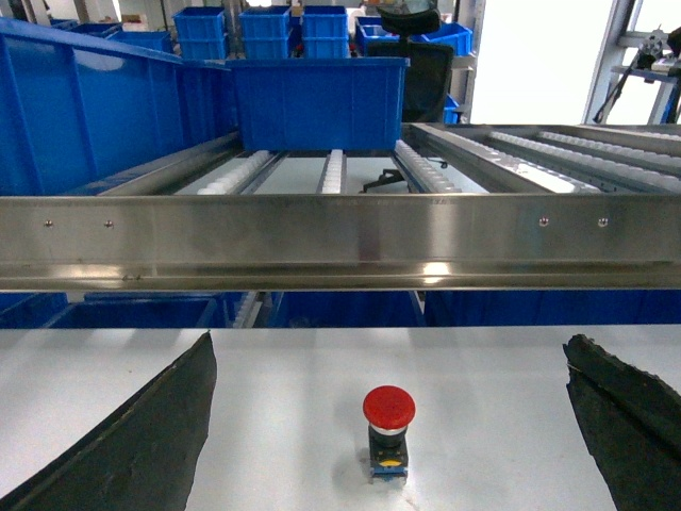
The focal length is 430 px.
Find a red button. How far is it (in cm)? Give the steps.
Pixel: (388, 405)
Edges: (363, 407), (414, 407)
Span in the image = 414 - 363 = 51 px
Physical span ~ 3.7 cm
Depth = focal length * physical span / span in the image = 430 * 3.7 / 51 = 31.2 cm
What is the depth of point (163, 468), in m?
0.080
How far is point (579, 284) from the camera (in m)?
0.420
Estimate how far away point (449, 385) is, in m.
0.420
